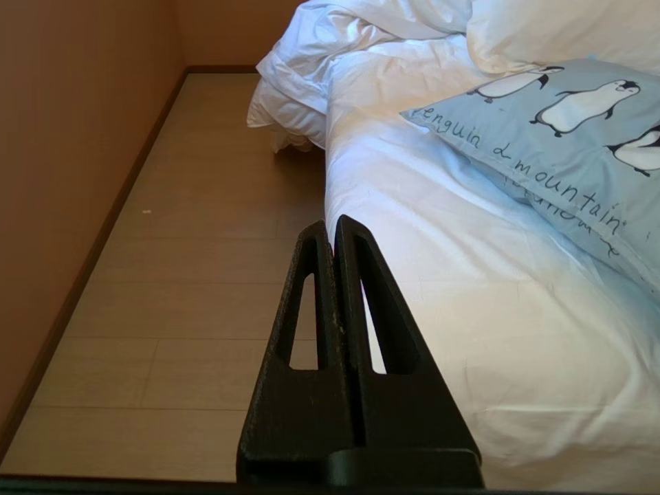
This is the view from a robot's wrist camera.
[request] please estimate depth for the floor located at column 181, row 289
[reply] ~51.9 inches
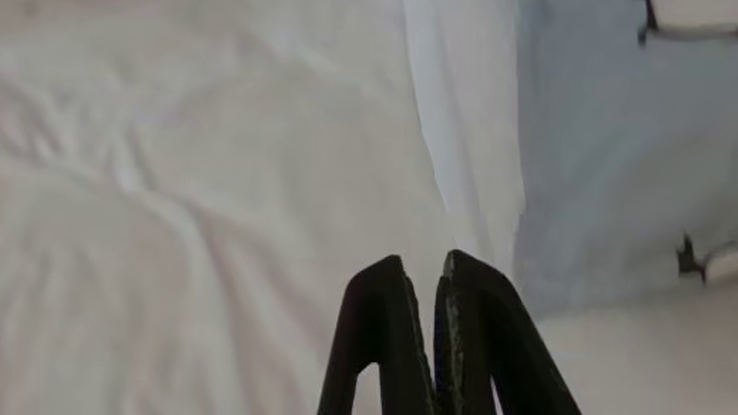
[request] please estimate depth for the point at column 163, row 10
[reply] ~32.8 inches
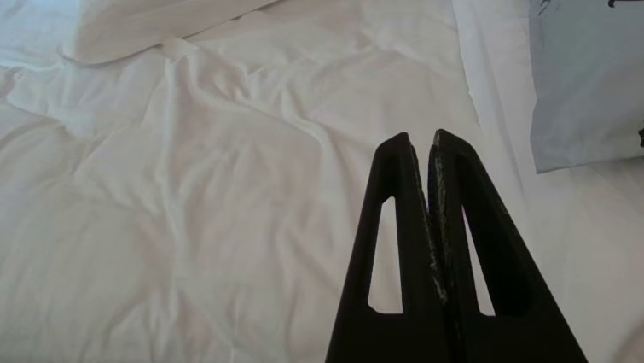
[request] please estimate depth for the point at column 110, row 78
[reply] ~29.4 inches
